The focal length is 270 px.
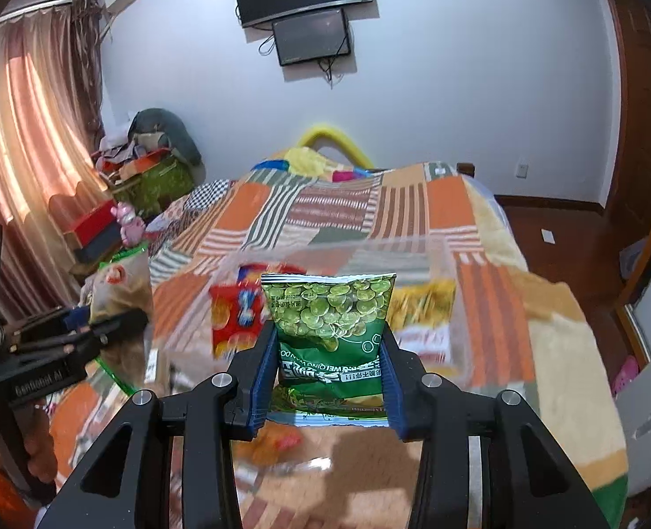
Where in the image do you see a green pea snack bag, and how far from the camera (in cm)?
(329,315), 10.3 cm

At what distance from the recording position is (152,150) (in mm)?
1400

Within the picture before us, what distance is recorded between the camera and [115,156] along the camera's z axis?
52.37 inches

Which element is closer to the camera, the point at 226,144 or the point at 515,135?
the point at 515,135

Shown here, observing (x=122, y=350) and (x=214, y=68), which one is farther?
(x=214, y=68)

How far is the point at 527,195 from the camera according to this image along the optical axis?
1426 millimetres

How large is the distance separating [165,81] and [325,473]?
2106 mm

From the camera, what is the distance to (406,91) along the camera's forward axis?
4.004 feet

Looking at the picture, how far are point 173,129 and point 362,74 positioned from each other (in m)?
1.221

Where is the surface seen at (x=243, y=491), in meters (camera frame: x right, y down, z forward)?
(-0.066, 0.184, 0.157)

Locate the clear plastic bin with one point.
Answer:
(424, 261)

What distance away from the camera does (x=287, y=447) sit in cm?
16.5

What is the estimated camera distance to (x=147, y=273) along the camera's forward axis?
0.524ft

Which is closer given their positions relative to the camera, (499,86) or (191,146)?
(499,86)

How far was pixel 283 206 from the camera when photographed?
0.660 m

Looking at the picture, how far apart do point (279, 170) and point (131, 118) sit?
58.98 inches

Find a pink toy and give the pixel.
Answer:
(126, 222)

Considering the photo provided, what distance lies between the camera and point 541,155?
4.031 ft

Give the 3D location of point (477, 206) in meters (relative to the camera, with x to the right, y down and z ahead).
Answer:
(0.324, -0.124, 0.508)

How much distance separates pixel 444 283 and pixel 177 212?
1223mm
